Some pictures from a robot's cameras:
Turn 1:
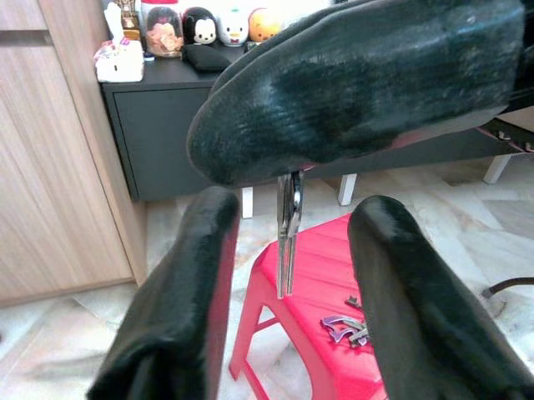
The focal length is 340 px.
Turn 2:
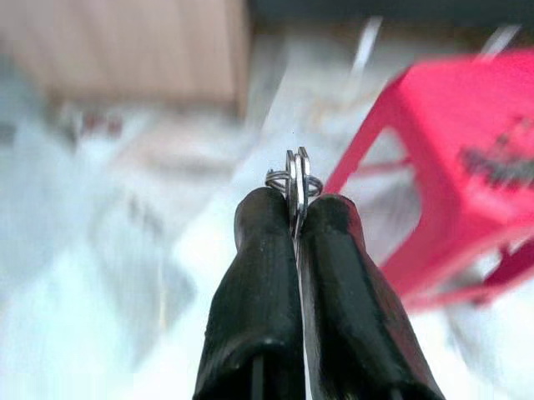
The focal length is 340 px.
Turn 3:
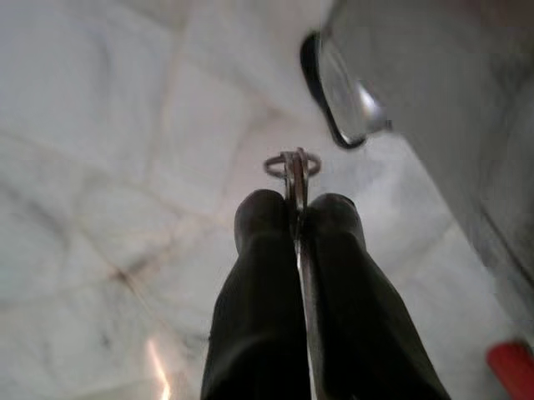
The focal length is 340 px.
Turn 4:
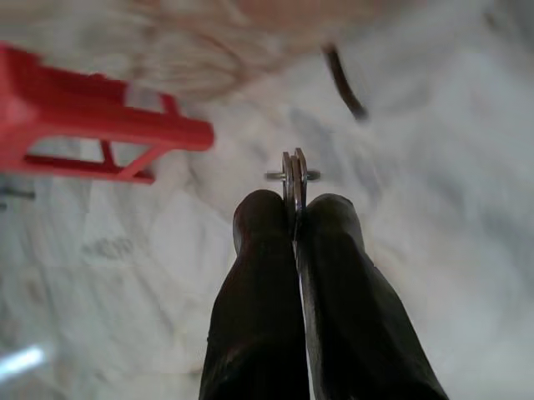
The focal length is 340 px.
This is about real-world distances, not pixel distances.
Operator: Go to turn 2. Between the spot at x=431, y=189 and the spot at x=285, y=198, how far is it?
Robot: 37.5cm
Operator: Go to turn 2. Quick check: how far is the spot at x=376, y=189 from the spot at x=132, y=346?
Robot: 69.2cm
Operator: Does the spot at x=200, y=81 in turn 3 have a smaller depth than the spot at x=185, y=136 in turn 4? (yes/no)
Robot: yes
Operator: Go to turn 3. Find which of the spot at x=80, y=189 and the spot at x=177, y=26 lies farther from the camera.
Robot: the spot at x=80, y=189
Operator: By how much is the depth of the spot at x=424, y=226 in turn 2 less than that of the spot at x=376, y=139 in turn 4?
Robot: 22.6cm
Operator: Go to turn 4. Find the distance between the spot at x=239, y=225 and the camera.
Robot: 8.8cm
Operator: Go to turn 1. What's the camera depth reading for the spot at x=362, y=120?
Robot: 6.2cm
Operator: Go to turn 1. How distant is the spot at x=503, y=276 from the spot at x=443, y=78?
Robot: 130.7cm
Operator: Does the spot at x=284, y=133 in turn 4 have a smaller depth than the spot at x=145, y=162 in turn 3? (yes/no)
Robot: no
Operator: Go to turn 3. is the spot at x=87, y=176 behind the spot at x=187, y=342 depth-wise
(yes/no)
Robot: no
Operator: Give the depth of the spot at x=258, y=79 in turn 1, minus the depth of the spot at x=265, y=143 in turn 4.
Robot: -75.0cm
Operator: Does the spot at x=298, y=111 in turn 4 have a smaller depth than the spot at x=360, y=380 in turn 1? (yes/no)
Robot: no
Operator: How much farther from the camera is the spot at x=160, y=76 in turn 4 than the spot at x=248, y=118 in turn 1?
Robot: 38.8cm
